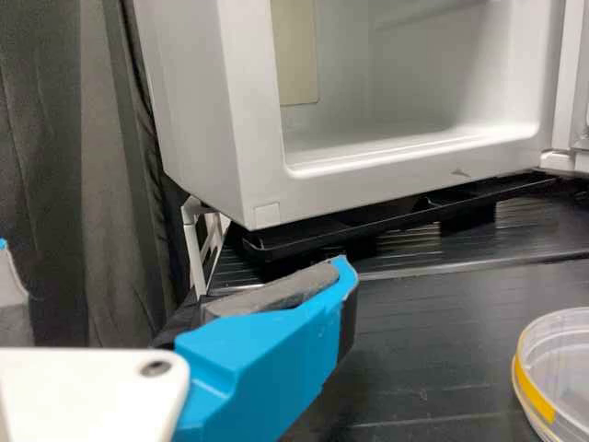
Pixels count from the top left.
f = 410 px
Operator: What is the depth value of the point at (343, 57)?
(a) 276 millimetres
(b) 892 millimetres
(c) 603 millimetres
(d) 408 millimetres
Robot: c
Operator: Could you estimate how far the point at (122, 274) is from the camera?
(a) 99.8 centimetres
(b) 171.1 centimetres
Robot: a
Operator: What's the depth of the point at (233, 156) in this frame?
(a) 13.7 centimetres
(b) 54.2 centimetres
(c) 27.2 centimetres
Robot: c
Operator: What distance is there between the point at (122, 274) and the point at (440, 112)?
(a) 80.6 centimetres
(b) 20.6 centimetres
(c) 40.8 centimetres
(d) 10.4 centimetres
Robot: a
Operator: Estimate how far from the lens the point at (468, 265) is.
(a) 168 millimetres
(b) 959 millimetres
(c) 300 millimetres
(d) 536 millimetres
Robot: c
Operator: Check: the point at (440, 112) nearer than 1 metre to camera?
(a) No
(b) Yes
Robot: b
